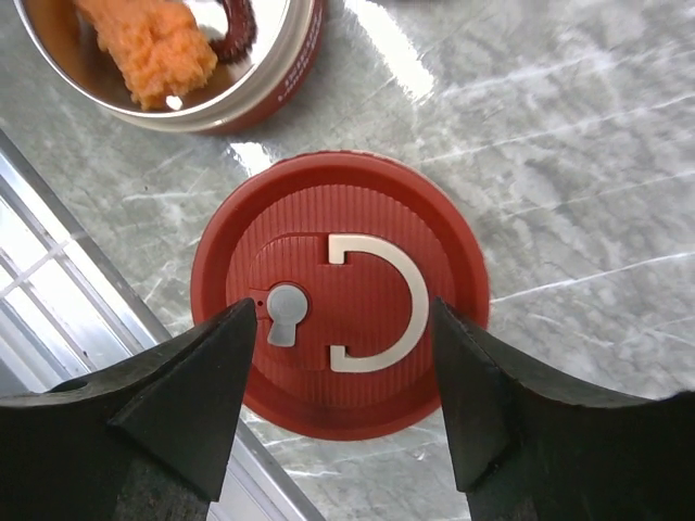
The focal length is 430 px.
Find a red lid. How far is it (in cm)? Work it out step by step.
Pixel: (341, 241)
Edge pixels: (268, 169), (419, 419)
Size in the image = sqrt((419 - 268)**2 + (419 - 169)**2) = 292 px
Physical size ~ 11.1 cm
Distance from the camera = focal length * physical size / size in the image = 430 * 11.1 / 292 = 16.3 cm
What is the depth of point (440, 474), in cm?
24.4
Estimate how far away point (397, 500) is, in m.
0.250
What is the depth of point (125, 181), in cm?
22.7
